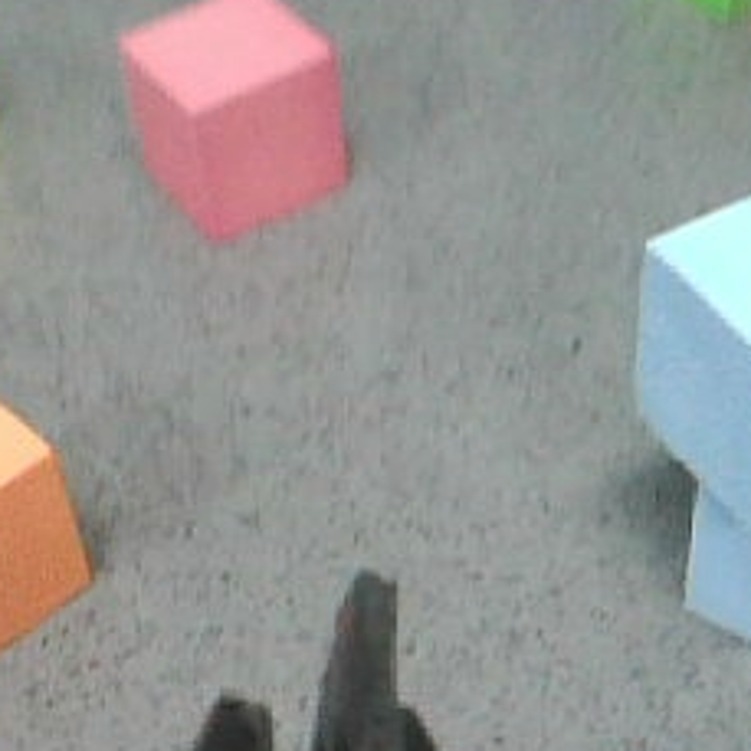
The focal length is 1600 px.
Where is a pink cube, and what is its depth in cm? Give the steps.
Location: (231, 77)
Endpoints: (198, 5), (285, 214)
Apparent span = √((285 - 198)² + (214 - 5)²) = 226 px
Actual span ≈ 8.5 cm
Depth = focal length · actual span / apparent span = 1600 · 8.5 / 226 = 60.2 cm
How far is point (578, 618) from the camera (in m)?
0.472
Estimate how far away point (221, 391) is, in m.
0.557
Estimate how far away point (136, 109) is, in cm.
62.5
